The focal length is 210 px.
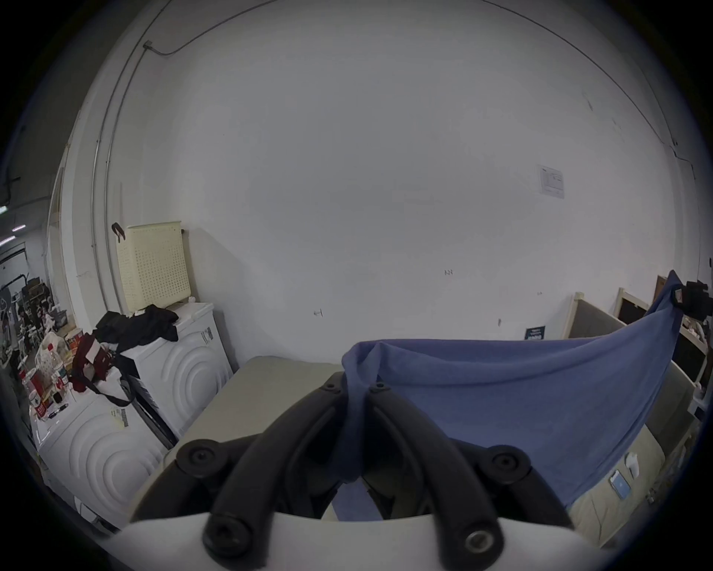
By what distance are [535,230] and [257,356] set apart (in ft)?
5.708

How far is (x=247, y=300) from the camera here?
3.500 feet

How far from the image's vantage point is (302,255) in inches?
38.10

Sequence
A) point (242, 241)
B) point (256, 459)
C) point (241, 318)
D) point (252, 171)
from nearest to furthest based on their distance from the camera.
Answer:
point (256, 459) < point (252, 171) < point (242, 241) < point (241, 318)

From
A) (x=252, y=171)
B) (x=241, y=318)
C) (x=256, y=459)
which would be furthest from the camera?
(x=241, y=318)

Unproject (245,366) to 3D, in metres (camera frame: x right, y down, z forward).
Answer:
(-0.594, 0.428, 0.973)

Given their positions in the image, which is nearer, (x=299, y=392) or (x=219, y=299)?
(x=299, y=392)

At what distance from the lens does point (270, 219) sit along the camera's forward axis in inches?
36.62

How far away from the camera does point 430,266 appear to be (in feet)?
3.036

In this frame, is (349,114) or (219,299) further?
(219,299)

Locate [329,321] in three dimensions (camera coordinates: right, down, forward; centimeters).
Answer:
(-13.7, 17.6, 104.8)

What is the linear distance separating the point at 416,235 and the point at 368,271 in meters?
0.270

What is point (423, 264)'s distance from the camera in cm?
92.6

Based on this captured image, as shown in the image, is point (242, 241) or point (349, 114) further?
point (242, 241)

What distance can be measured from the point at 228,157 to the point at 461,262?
130.3 centimetres

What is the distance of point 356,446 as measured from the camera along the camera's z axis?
8.2 cm

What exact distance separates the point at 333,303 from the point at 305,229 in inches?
14.88

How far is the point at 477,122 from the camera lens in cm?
69.6

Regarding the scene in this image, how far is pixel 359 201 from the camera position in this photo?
0.874m

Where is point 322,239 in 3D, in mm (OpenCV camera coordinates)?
(-158, -214, 938)

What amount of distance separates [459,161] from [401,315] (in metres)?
0.781

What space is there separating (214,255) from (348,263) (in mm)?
771

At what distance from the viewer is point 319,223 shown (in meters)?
0.918
